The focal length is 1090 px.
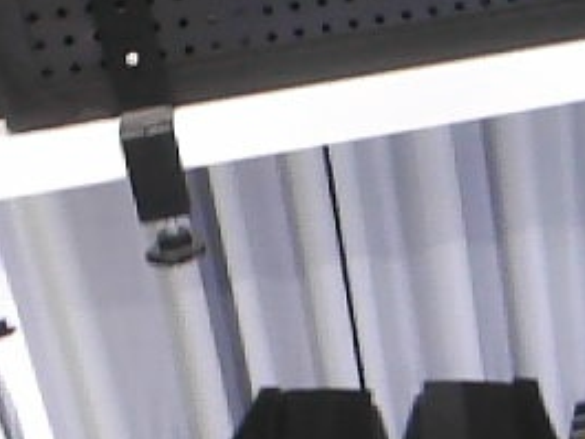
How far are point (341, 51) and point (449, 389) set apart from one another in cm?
53.5

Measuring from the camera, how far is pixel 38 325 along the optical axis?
0.985 m

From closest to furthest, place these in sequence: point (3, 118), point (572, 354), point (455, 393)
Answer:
point (455, 393)
point (3, 118)
point (572, 354)

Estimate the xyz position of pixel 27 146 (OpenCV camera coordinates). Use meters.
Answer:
(-0.149, -0.042, 0.636)

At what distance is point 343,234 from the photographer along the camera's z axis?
1407mm

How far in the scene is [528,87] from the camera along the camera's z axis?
2.063 ft

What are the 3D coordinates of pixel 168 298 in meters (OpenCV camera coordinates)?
(-0.162, 0.105, 1.471)

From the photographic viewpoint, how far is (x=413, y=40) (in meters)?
0.636

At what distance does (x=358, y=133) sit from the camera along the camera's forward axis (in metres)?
0.630

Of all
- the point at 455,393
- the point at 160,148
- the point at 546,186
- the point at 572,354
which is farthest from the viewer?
the point at 572,354

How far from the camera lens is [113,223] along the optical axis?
144.4 cm

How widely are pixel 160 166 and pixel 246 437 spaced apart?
51.9 cm

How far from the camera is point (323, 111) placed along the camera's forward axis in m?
0.627

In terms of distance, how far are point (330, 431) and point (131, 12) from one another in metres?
0.532

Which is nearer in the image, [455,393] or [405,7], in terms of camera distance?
[455,393]

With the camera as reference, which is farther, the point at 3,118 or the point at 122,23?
the point at 3,118

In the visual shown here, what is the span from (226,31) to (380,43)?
0.090 meters

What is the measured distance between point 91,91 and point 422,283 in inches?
35.63

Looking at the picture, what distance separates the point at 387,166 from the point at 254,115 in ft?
2.601

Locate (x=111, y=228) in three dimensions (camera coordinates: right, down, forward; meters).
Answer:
(-0.233, 0.011, 1.445)

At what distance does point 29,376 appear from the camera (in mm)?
963

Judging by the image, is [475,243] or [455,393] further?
[475,243]

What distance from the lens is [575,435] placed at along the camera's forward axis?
159.3cm
